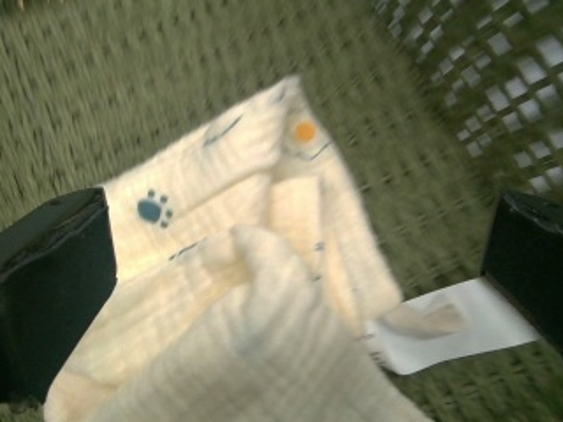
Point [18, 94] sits 20.0 cm from the camera.
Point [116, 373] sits 16.7 cm from the camera.
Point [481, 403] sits 16.6 cm from the camera.
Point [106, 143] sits 19.4 cm from the camera.
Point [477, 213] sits 18.4 cm from the camera.
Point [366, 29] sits 20.6 cm from the camera.
